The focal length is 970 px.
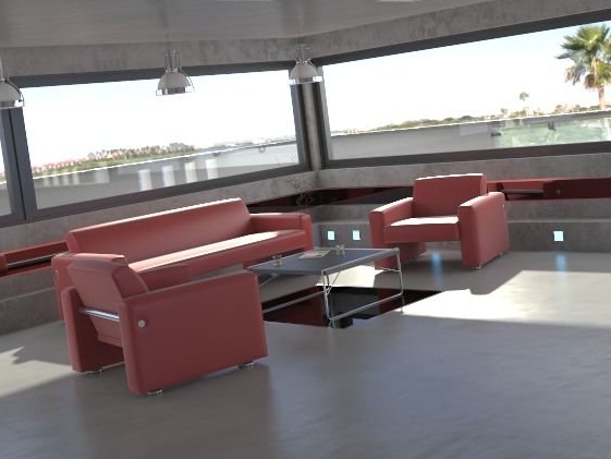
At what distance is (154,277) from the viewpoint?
25.0ft

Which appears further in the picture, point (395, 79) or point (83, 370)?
point (395, 79)

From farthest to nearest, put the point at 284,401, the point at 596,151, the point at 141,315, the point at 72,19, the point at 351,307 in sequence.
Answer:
the point at 596,151, the point at 351,307, the point at 72,19, the point at 141,315, the point at 284,401

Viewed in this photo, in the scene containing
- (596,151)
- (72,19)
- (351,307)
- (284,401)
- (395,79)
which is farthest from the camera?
(395,79)

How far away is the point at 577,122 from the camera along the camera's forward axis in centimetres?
1036

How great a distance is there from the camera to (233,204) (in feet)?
35.8

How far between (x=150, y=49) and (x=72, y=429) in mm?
5977

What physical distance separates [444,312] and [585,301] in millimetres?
1133

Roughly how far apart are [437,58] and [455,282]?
11.6ft

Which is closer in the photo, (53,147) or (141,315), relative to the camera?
(141,315)

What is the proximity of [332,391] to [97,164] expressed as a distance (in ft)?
18.1

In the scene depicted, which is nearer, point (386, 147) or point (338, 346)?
point (338, 346)

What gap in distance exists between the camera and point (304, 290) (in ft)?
31.9

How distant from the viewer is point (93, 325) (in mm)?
7337

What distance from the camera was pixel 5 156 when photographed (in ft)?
32.7

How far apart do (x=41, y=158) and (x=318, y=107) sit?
408 centimetres

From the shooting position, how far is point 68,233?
9.55m

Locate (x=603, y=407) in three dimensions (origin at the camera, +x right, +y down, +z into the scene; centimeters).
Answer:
(161, 96, 517)

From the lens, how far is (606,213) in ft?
33.2

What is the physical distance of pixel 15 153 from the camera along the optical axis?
393 inches

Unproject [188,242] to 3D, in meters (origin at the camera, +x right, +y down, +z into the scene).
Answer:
(-1.23, 0.14, 10.31)

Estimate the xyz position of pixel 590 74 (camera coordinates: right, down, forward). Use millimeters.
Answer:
(3059, -1657, 10163)

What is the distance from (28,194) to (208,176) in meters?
2.45
